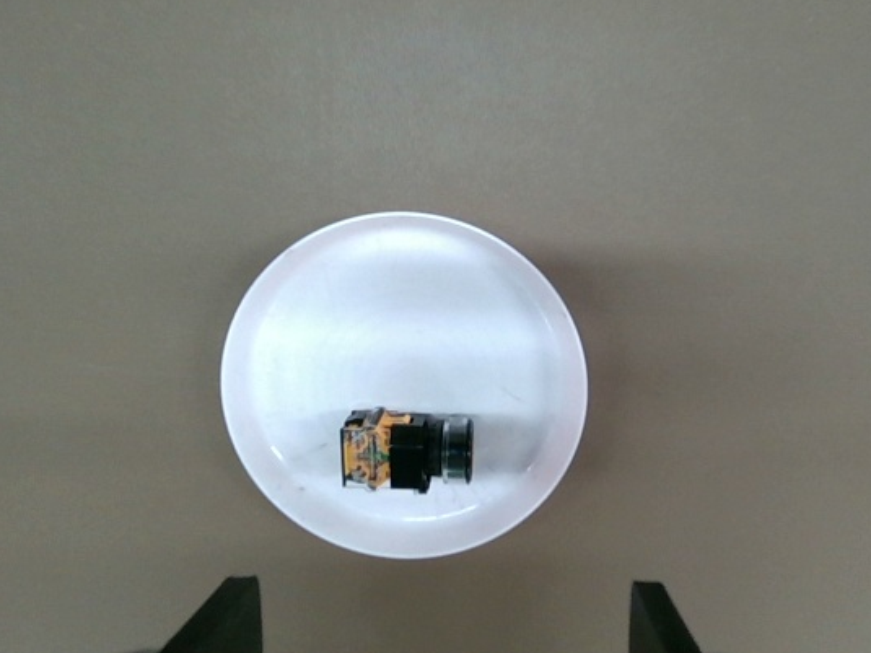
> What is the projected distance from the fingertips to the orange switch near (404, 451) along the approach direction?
About 15.3 cm
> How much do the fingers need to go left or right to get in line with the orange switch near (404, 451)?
Left: 3.2 cm
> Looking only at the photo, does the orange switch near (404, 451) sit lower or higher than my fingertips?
Higher
